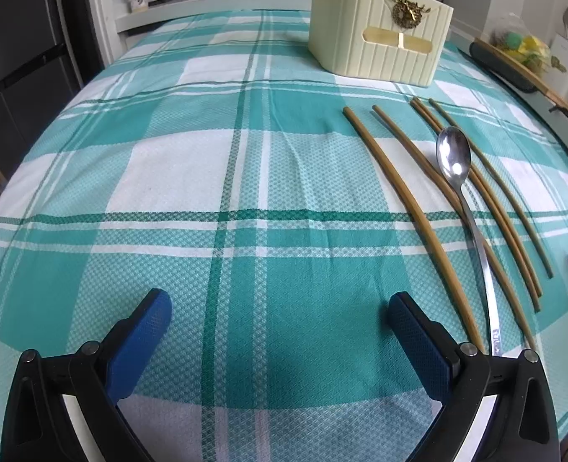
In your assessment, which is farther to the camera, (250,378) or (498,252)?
(498,252)

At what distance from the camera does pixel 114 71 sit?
0.275 meters

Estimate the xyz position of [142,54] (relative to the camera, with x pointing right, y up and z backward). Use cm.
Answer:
(-24.2, 29.9, -31.5)

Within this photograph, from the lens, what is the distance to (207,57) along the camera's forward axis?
278 mm

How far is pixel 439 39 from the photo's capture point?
8.06 inches

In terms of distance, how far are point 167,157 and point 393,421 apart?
201 millimetres

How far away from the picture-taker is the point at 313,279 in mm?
119

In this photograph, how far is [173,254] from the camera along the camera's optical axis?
0.122 metres

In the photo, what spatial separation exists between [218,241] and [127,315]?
6.0 centimetres

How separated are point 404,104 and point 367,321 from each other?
228 millimetres

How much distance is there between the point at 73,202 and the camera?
0.450 ft

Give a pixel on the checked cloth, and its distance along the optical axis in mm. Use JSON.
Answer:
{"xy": [198, 177], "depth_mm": 152}

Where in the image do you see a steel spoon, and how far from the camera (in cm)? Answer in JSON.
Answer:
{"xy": [455, 164], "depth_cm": 15.1}

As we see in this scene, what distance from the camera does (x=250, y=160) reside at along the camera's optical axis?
162 mm

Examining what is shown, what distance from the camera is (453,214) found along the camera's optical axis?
0.146 m

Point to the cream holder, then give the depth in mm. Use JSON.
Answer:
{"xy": [378, 35], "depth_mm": 208}

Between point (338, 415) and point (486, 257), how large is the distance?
4.95 inches

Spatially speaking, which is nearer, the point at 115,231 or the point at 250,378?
the point at 250,378

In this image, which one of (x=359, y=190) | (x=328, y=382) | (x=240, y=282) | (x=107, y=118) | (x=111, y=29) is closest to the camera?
(x=328, y=382)

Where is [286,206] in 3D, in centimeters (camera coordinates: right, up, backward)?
(0.1, 1.3, -14.2)
